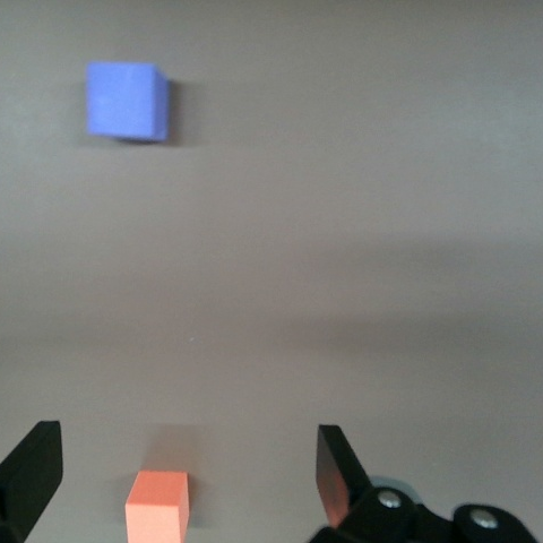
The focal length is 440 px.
**Is the orange block located at [157, 502] closest to the left or right edge of the photo?
a) left b) right**
a

**Which of the purple block located at [126, 101] or the orange block located at [157, 502] would a wiper moving downward from the image's top border reach sooner?
a) the purple block b) the orange block**
a

**Would a rule saying the gripper must be to the right of the purple block located at [126, 101], in the camera's view, be satisfied?
a) no b) yes**
b

